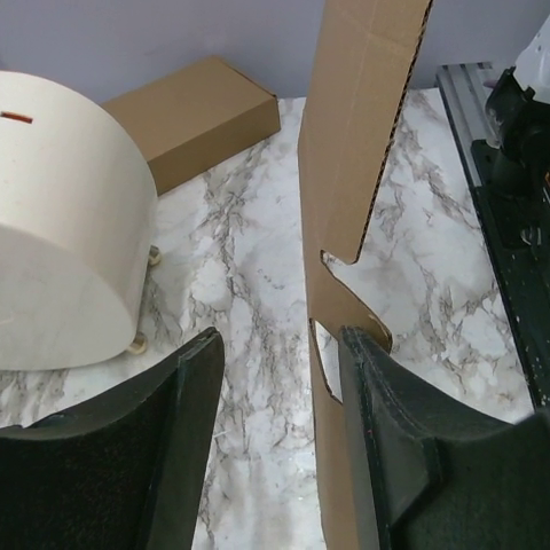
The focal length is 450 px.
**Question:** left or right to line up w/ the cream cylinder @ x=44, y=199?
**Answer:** left

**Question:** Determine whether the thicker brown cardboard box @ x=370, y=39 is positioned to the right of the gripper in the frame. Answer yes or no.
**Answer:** yes

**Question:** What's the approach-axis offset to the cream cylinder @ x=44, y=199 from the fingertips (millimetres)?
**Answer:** around 172 mm

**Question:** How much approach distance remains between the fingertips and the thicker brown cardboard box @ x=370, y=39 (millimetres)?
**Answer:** around 64 mm

